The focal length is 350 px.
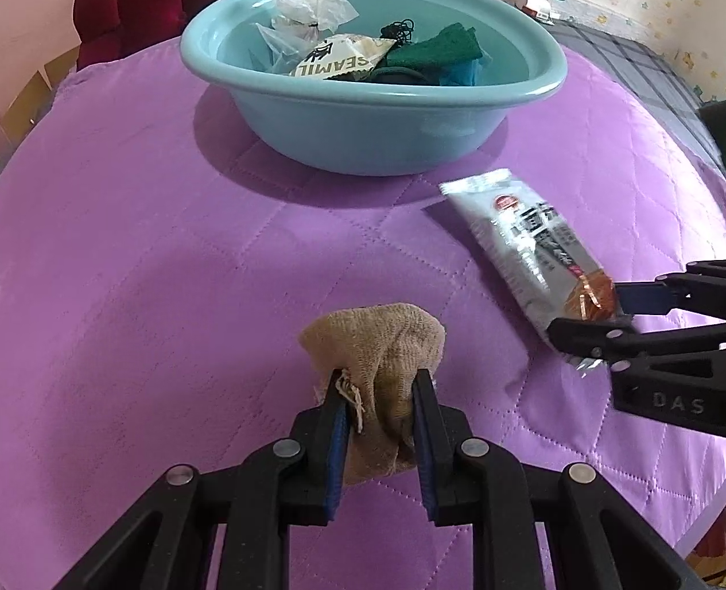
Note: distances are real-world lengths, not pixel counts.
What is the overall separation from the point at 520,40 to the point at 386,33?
5.10 inches

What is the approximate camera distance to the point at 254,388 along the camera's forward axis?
168 mm

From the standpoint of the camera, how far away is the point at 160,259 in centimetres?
19.4

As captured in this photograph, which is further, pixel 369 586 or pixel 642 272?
pixel 642 272

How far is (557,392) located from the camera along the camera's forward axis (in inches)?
6.77

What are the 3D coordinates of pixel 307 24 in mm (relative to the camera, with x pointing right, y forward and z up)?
(-47, 220, 215)

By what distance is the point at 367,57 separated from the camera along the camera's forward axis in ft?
0.699

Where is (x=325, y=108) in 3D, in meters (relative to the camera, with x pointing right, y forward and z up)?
(-0.018, 0.148, 0.087)

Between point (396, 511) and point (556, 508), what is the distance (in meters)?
0.105

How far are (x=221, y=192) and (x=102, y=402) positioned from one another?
15.4 centimetres

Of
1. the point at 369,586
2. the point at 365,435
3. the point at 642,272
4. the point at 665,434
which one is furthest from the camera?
the point at 642,272

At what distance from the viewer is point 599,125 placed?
27.7cm

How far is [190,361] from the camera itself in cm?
17.0

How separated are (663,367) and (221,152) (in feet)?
0.944

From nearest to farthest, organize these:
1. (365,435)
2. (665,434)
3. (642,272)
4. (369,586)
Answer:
1. (365,435)
2. (369,586)
3. (665,434)
4. (642,272)

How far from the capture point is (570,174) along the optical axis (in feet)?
0.793

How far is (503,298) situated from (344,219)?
107 mm

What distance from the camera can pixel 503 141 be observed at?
0.254 metres

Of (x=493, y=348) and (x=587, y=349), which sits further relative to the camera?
(x=493, y=348)

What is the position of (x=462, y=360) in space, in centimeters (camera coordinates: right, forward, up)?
(5.2, 17.9, -3.5)

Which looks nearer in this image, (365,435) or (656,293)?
(365,435)

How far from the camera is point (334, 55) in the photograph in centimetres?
17.7

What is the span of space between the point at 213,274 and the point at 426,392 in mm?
147
